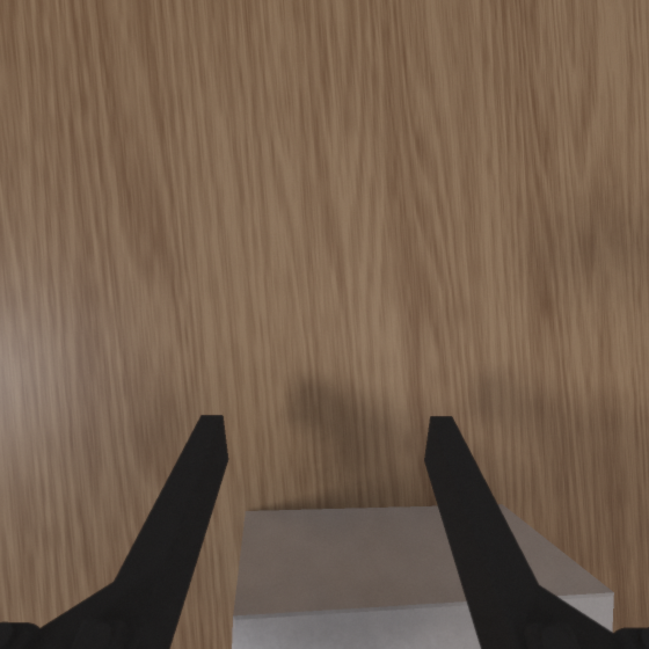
Alignment to the block at (376, 581), two components please: lateral and vertical. (in centimetres)
=> Right: 1.4 centimetres, down: 3.4 centimetres
Alignment to the spot at (93, 469), two components please: lateral and vertical. (in centimetres)
=> Left: 8.4 centimetres, down: 2.9 centimetres
Alignment to the spot at (43, 109), two components please: lateral and vertical. (in centimetres)
=> Left: 10.0 centimetres, up: 8.9 centimetres
Alignment to the spot at (44, 133), two components please: lateral and vertical. (in centimetres)
=> Left: 10.0 centimetres, up: 8.1 centimetres
Approach-axis distance from fingertips to the spot at (44, 133), please. (in centimetres)
=> About 6.3 centimetres
